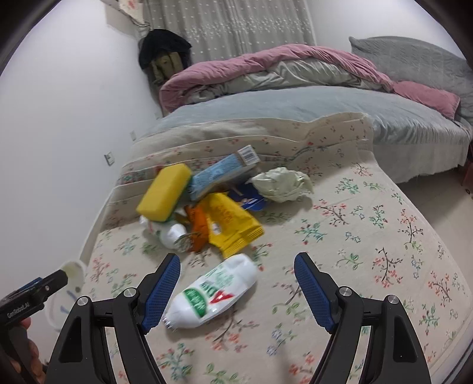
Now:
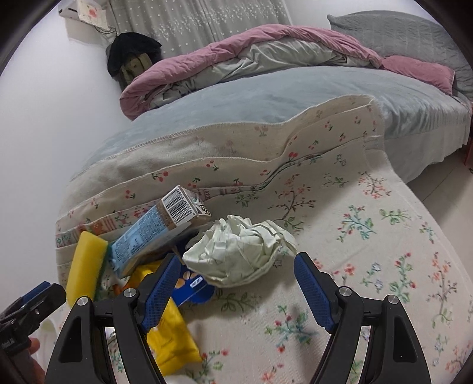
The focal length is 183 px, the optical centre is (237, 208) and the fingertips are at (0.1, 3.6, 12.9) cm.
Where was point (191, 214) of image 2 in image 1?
[256, 160]
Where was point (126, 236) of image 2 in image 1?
[209, 170]
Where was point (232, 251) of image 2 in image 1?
[283, 174]
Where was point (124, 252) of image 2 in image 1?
[206, 179]
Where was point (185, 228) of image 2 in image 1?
[251, 168]
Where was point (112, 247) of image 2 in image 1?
[193, 177]
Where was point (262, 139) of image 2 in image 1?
[295, 130]
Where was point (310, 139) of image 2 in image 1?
[321, 135]
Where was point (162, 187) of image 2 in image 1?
[232, 148]
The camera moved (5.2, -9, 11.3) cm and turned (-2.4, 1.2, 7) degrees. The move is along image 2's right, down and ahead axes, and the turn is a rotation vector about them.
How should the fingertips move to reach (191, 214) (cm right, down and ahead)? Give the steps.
Match in image 1: (256, 160)
Lens distortion: small
With the camera's turn undone = (256, 160) rotated by (2.4, -1.2, -7) degrees = (246, 150)
Disparity in y = 150 - 214 = -64 px
Pixels from centre = 150 - 208 = -58 px
Depth = (focal length · move down - pixels from centre · move ahead) / disparity = (183 · (-9) - (-58) · 11.3) / (-64) = (-1647 - (-655.4)) / (-64) = -991.6 / (-64) = 15.5 cm
Right of the camera = (x - centre x) · depth / focal length = (191 - 237) · 15.5 / 183 = -3.9 cm
Down from the camera = (y - centre y) · depth / focal length = (214 - 208) · 15.5 / 183 = 0.5 cm
Offset = (right, down, depth) - fingertips = (-3.9, 0.5, 15.5) - (0.1, 3.6, 12.9) = (-4.0, -3.1, 2.6) cm
Between the fingers? no
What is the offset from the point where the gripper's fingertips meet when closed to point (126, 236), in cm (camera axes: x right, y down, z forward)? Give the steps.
Match in image 1: (209, 170)
Lens distortion: too large to triangulate
Estimated depth ≈ 15.0 cm
Right of the camera ≈ -10.5 cm
Down from the camera ≈ 2.7 cm
Offset = (right, down, depth) - fingertips = (-10.5, 2.7, 15.0) - (0.1, 3.6, 12.9) = (-10.6, -0.9, 2.1) cm
Between the fingers? no
